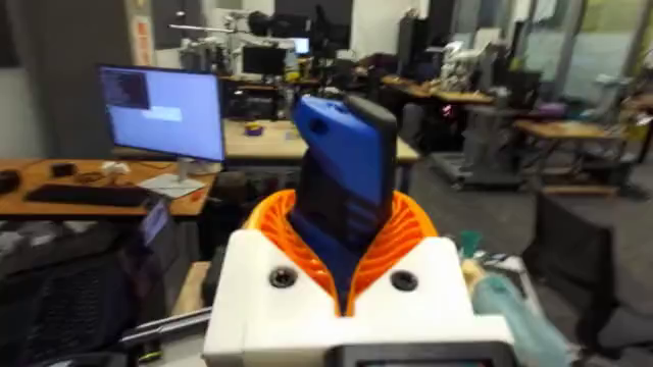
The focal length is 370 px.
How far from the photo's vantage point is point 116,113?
1597 mm

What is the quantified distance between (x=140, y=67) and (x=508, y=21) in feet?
17.242

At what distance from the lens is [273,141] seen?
2.539 m

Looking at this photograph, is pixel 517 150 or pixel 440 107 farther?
pixel 440 107

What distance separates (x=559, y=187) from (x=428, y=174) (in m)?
1.357

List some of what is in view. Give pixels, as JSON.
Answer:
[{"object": "blue screwdriver", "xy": [346, 168]}]

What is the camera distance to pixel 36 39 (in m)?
2.621

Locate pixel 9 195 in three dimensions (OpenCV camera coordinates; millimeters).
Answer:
(-1238, 65, 1437)

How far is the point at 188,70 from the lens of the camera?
1.413 meters

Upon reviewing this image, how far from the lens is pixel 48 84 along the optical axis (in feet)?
8.972

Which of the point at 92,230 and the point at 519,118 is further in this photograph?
the point at 519,118

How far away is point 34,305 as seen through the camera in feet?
2.601

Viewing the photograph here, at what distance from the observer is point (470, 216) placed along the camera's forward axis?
3361 mm

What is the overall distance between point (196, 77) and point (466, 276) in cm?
115.1

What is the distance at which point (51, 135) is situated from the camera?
285.7cm

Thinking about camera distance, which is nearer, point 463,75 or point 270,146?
point 270,146

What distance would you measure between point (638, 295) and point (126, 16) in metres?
3.875

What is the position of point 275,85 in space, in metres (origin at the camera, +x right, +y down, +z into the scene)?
(-0.743, -1.271, 5.075)
